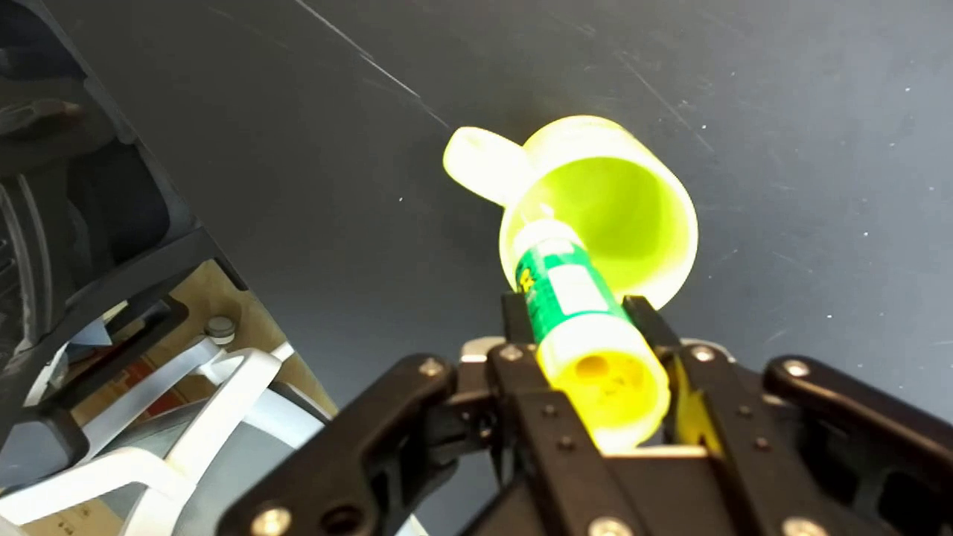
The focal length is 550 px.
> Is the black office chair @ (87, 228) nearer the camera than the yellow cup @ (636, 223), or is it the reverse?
yellow cup
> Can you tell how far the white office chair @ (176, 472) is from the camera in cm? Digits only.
66.4
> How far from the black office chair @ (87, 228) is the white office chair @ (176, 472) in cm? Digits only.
30.5
